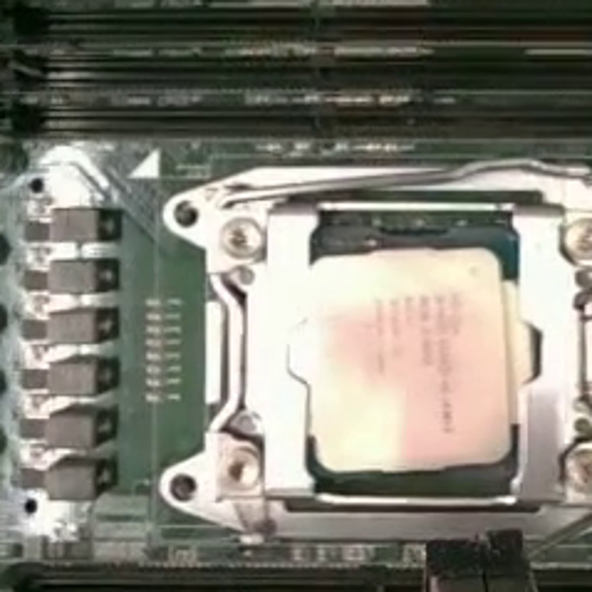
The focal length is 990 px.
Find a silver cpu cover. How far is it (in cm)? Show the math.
Location: (573, 338)
Edges: (412, 169), (412, 541)
Apparent size = 541 − 169 = 372 px
Physical size ≈ 7.5 cm
Distance = focal length × physical size ÷ apparent size = 990 × 7.5 ÷ 372 = 20.0 cm
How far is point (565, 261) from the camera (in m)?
0.198
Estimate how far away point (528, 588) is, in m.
0.135
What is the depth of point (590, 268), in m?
0.198
